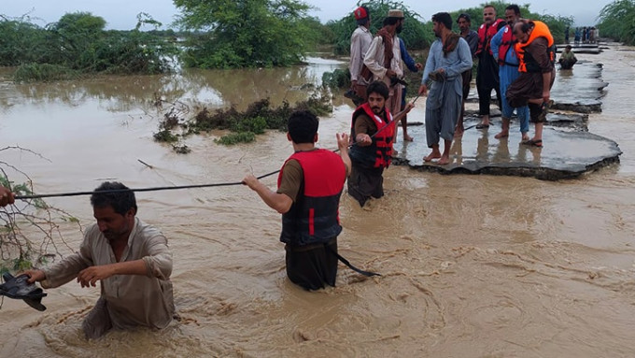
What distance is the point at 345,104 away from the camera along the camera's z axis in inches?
523

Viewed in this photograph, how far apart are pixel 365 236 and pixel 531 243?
4.77 feet

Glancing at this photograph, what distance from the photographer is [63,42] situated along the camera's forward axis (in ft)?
71.1

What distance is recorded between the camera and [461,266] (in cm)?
414

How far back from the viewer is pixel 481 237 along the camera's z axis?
185 inches

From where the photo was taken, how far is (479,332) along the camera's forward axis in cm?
324

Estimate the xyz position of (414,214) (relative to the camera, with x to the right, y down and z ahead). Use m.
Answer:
(0.99, 0.36, 5.33)

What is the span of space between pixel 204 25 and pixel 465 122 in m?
17.2

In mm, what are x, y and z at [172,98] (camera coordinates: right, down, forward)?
(-3934, -2176, 14117)

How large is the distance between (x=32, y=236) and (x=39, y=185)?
1599 millimetres

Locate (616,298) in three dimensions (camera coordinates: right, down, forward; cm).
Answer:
(205, 82, 357)

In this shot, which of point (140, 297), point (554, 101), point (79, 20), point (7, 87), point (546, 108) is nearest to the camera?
point (140, 297)

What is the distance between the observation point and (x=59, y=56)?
21.4 m

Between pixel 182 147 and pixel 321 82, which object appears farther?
pixel 321 82

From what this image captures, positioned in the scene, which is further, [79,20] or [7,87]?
[79,20]

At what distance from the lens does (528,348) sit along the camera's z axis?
3.06m

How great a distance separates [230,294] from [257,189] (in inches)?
41.9

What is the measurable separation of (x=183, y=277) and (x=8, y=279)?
1.50m

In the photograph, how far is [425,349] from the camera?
311 centimetres

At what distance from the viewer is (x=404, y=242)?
15.4 feet

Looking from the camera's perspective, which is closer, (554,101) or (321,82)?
(554,101)

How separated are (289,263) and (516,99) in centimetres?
470

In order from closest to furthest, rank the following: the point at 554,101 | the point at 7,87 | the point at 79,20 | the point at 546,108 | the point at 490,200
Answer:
the point at 490,200
the point at 546,108
the point at 554,101
the point at 7,87
the point at 79,20
